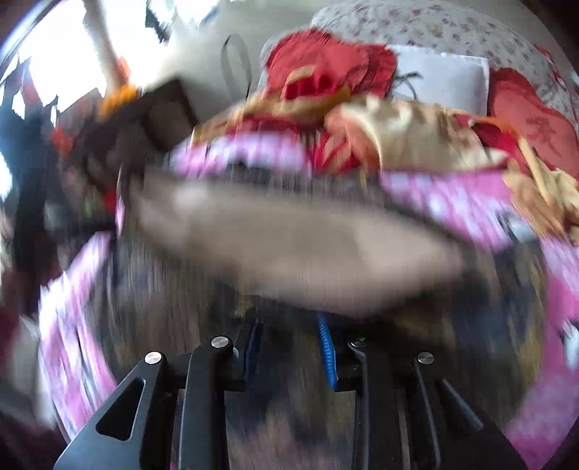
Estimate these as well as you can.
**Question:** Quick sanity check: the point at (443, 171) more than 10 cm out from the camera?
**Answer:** Yes.

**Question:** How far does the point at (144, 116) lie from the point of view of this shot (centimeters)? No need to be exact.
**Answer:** About 159 cm.

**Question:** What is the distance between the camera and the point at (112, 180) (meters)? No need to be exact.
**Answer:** About 1.04 m.

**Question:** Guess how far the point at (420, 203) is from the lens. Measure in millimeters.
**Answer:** About 160 mm.

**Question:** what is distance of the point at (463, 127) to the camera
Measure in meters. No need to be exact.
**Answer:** About 0.18 m.

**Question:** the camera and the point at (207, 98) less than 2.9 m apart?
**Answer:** Yes.

